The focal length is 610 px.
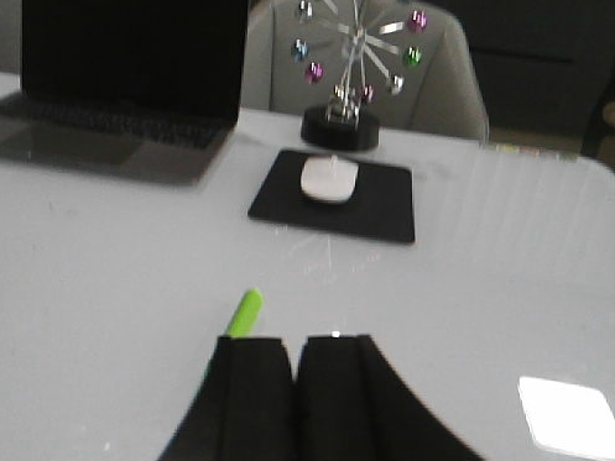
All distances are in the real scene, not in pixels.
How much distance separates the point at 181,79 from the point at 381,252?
40.1cm

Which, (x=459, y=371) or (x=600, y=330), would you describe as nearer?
(x=459, y=371)

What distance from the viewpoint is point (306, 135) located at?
0.81 m

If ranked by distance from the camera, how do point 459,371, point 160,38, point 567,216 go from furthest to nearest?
point 160,38
point 567,216
point 459,371

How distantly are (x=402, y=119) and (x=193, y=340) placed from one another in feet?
2.29

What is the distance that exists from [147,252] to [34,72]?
1.472 ft

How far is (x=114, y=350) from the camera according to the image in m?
0.39

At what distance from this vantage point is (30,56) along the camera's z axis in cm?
80.5

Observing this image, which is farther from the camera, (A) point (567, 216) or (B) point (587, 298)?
(A) point (567, 216)

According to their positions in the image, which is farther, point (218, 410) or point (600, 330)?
point (600, 330)

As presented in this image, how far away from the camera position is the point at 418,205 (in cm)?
66.3

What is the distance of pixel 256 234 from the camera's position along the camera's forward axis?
0.56m

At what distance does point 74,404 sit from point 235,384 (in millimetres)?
287

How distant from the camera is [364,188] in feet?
2.23

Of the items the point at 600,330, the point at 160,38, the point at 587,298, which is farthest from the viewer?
the point at 160,38

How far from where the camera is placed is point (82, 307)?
430 mm

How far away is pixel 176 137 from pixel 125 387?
42.1 cm

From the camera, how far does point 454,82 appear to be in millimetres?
959

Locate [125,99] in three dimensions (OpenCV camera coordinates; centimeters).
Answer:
(-24.5, -17.6, 81.0)

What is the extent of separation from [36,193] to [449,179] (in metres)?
0.47

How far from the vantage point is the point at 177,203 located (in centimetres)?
59.6

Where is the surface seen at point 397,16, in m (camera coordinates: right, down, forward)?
(0.152, -0.362, 1.033)

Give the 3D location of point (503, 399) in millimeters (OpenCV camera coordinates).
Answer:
(125, 109, 401)
